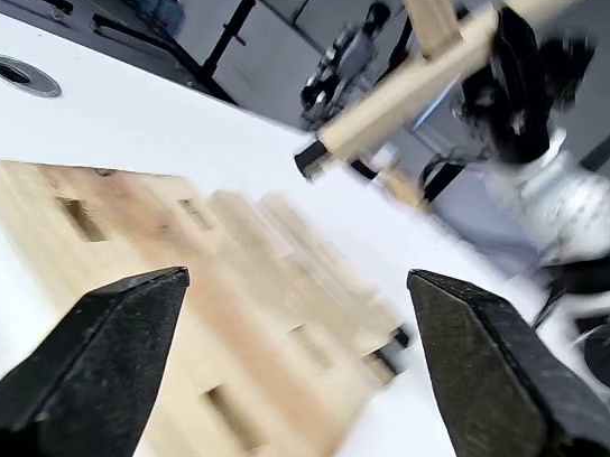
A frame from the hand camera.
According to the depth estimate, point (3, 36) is 0.352 m from the camera.
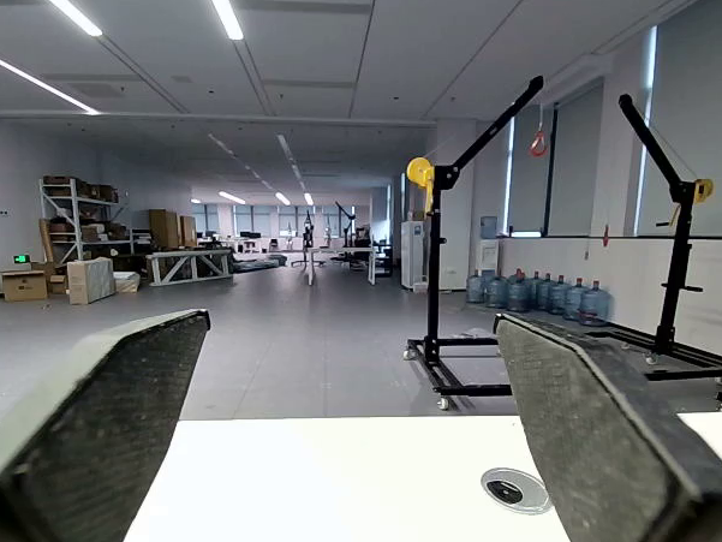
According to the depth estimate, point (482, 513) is 0.292 m from the camera.
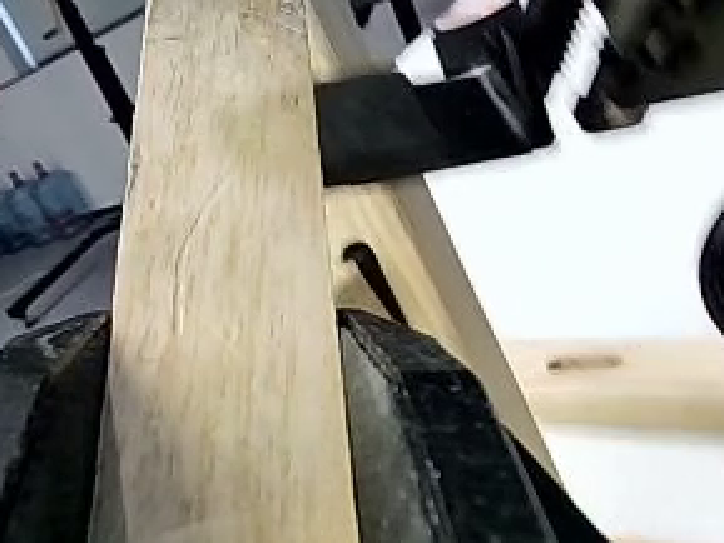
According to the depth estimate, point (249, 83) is 0.125 m from the camera.
